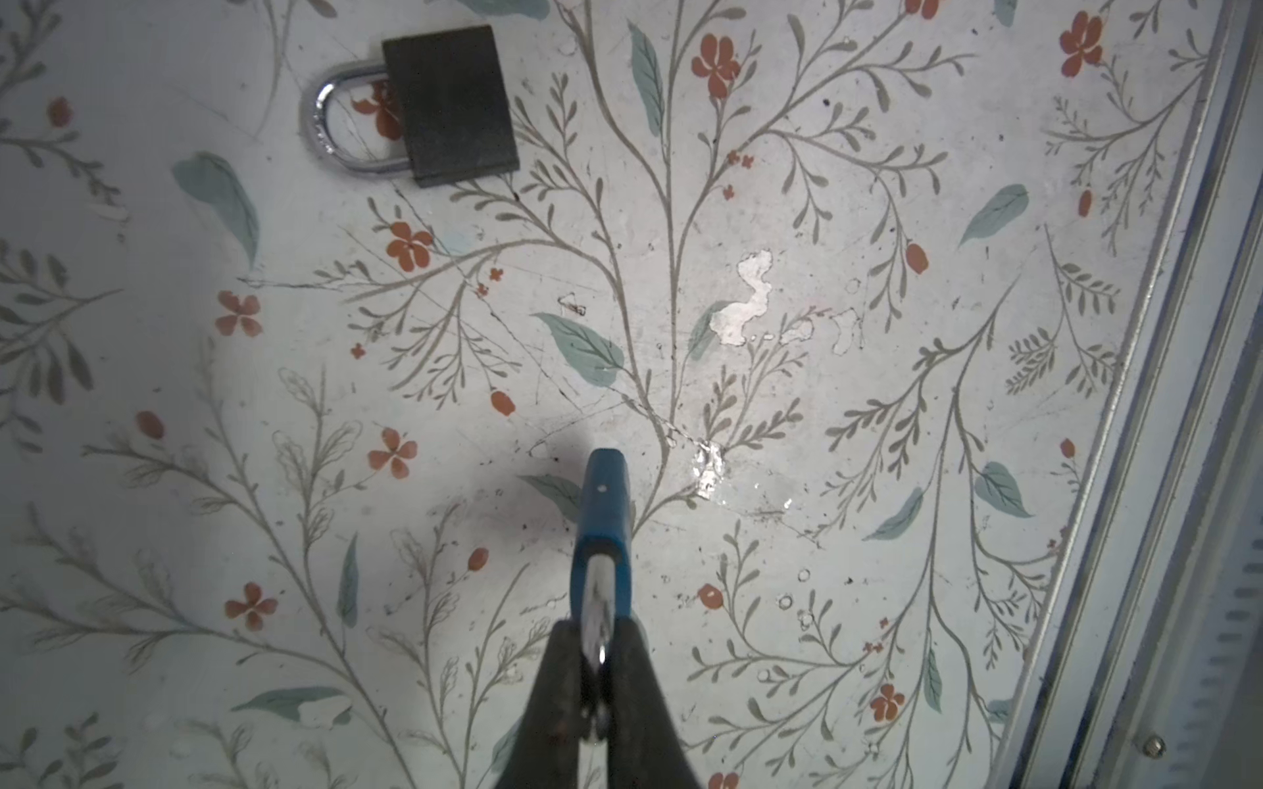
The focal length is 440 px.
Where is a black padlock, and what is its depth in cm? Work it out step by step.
Pixel: (441, 70)
Endpoints: (308, 131), (506, 96)
Apparent size = √((506 − 308)² + (131 − 96)²) = 201 px
Actual size ≈ 5.5 cm
Depth = focal length × actual size / apparent size = 440 × 5.5 / 201 = 12.0 cm
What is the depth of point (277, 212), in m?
0.122
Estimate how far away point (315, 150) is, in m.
0.121
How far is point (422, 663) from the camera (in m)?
0.149
